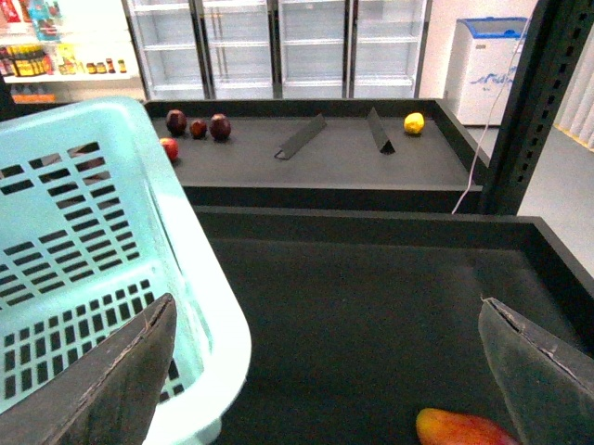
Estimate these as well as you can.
**Question:** The red-orange oblong fruit sits on which side of the fingers, left or right?
**Answer:** right

**Question:** the depth at the red-orange oblong fruit (inches)?
**Answer:** 17.2 inches

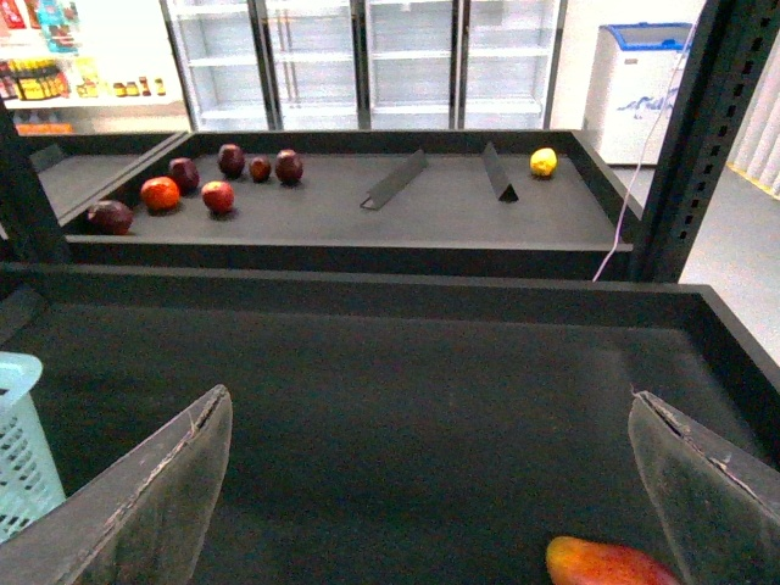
**Question:** The orange-red fruit located at (578, 561) sits on which side of the fingers, left or right?
**Answer:** right

**Question:** the depth at the orange-red fruit located at (578, 561) (inches)?
**Answer:** 17.2 inches

